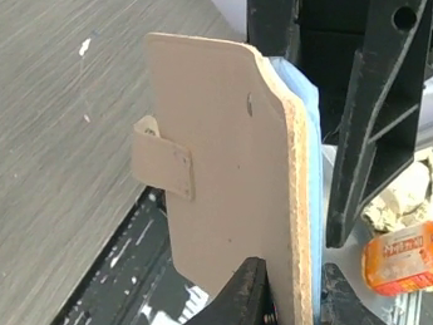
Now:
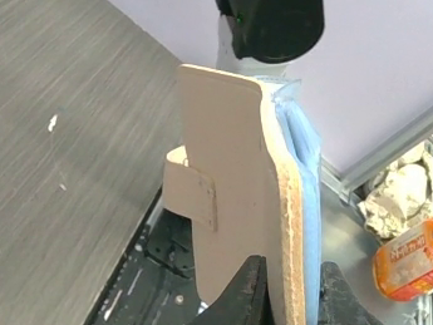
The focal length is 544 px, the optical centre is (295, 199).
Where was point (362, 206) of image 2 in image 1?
hidden
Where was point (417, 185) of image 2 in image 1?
[419, 184]
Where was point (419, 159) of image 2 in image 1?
[425, 159]
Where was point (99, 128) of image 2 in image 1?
[130, 62]
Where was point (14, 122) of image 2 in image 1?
[46, 37]
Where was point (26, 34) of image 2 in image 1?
out of view
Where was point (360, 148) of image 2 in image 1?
hidden
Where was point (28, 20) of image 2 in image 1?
out of view
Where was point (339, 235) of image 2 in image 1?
hidden
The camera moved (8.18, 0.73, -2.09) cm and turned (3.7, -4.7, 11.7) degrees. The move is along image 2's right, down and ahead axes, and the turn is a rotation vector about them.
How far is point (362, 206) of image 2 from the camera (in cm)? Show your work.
Same point in image 1: hidden, so can't triangulate
Depth ≈ 100.5 cm
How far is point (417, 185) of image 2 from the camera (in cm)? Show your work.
Same point in image 1: (419, 184)
Lens distortion: small
Without the rotation = (419, 184) rotated by (-3.7, 4.7, -11.7) degrees = (464, 189)
Shift in x = 464 − 417 = 47 px
Pixels from centre = 464 − 295 = 169 px
Depth = (focal length × move right − pixels from centre × move ahead) ÷ shift = (544 × 8.18 − 169 × (-2.09)) ÷ 47 = (4449.92 − (-353.21)) ÷ 47 = 4803.13 ÷ 47 = 102.2 cm
